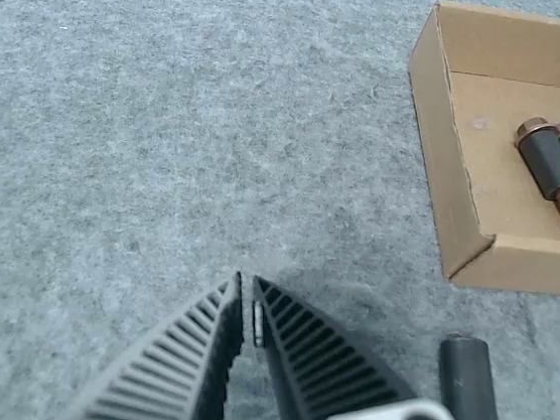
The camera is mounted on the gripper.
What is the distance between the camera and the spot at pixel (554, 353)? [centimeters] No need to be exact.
19 centimeters

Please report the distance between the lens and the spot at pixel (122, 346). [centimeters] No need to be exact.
17 centimeters

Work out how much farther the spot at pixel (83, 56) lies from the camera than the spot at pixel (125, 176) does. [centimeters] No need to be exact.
4 centimeters

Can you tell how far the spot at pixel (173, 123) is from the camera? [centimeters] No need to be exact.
24 centimeters

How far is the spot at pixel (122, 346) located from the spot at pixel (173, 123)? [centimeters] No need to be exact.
12 centimeters

